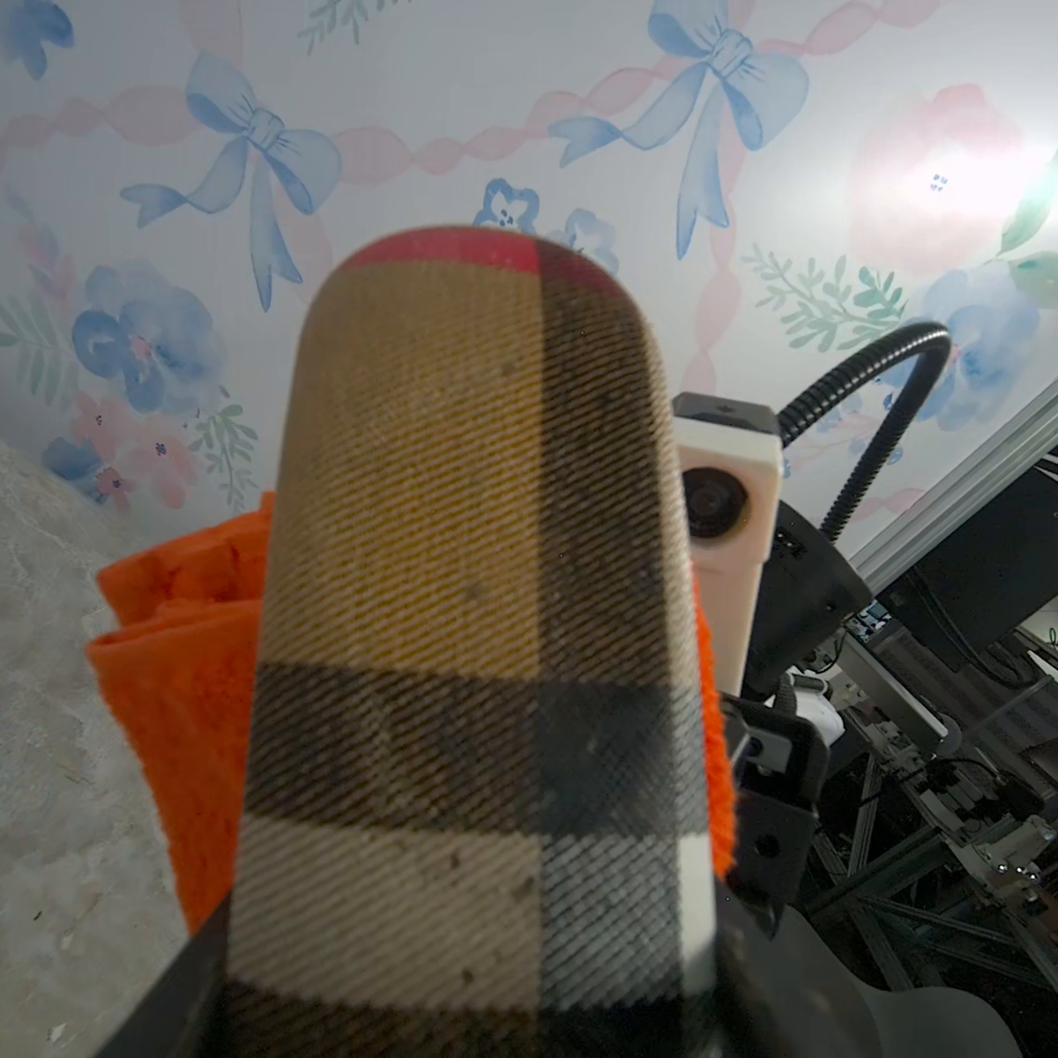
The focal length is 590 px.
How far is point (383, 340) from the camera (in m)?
0.074
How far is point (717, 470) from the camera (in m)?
0.150
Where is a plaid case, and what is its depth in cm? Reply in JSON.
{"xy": [474, 894], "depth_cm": 6.1}
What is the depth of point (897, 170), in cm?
52.2
